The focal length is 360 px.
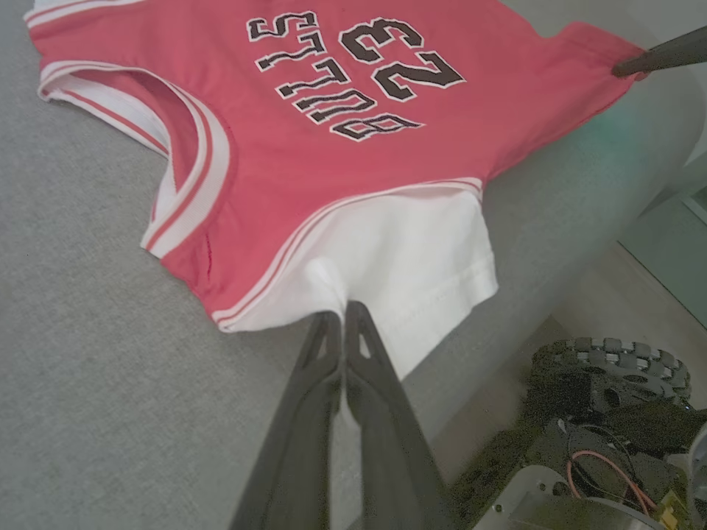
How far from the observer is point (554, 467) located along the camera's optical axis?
16.89 inches

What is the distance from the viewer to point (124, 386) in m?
0.168

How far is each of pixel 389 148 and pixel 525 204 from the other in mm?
126

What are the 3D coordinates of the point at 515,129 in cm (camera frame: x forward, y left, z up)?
(27.0, -11.8, 9.9)

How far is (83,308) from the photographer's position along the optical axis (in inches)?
6.91

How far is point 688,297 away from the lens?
727 millimetres

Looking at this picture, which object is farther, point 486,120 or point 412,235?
point 486,120

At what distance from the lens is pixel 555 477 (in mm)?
418

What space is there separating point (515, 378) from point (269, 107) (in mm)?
587

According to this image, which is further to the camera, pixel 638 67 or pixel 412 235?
pixel 638 67

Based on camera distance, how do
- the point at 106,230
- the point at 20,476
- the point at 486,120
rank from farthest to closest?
the point at 486,120, the point at 106,230, the point at 20,476

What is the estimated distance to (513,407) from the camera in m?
0.599

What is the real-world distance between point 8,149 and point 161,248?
11.4 centimetres

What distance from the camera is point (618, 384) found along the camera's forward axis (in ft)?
1.568

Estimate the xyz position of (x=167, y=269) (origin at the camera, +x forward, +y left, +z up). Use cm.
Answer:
(19.2, 10.1, -0.2)

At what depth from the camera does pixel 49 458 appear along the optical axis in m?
0.149

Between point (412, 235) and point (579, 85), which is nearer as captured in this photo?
point (412, 235)

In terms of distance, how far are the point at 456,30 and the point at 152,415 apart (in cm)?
39.9

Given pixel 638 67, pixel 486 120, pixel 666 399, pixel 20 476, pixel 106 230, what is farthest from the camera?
pixel 666 399

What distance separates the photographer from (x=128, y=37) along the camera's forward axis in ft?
0.831

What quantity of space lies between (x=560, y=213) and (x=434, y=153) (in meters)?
0.135

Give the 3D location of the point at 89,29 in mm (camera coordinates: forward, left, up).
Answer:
(246, 186, 167)

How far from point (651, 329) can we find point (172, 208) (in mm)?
892
